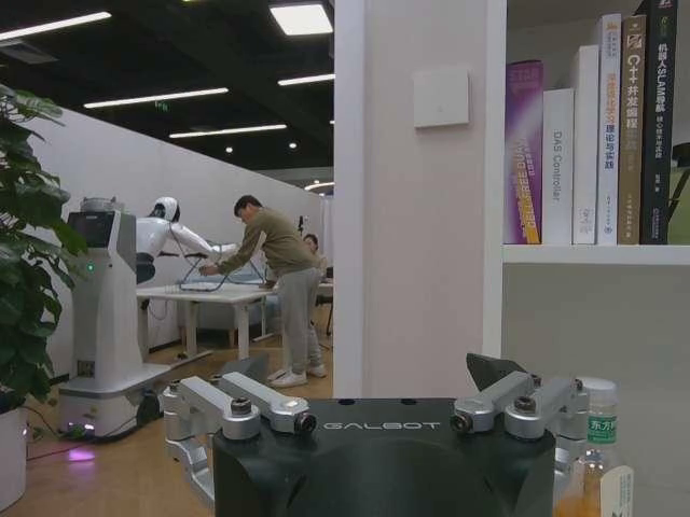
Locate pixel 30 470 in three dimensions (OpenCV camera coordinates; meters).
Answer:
(-1.513, 1.006, 2.044)

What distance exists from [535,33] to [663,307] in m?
0.433

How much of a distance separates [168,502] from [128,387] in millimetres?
811

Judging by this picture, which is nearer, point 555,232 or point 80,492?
point 555,232

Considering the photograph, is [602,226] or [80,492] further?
[80,492]

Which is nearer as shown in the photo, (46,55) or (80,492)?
(80,492)

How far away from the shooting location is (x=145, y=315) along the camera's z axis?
3.351 meters

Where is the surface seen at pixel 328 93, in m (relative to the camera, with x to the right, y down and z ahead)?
(-0.233, -2.592, 6.422)

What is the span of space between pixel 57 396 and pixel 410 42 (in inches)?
134.50

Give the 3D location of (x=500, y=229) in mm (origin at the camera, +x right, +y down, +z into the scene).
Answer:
(157, -33, 421)

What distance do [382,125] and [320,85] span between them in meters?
6.352

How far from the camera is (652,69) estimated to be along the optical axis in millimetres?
422

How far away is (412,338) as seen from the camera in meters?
0.699

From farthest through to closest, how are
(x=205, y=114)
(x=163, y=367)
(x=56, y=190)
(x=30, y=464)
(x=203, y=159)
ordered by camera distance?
(x=205, y=114)
(x=203, y=159)
(x=163, y=367)
(x=30, y=464)
(x=56, y=190)

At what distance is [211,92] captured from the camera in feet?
20.696

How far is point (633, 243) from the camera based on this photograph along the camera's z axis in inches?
16.97

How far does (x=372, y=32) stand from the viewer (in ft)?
2.305

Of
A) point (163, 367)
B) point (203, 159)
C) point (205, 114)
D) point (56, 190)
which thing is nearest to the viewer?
point (56, 190)

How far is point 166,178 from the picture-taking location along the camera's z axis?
4.346 meters

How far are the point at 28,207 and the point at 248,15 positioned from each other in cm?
447.7

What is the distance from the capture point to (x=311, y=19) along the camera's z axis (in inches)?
178.72

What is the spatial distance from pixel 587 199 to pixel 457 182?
0.241 metres

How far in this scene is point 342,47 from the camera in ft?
2.356
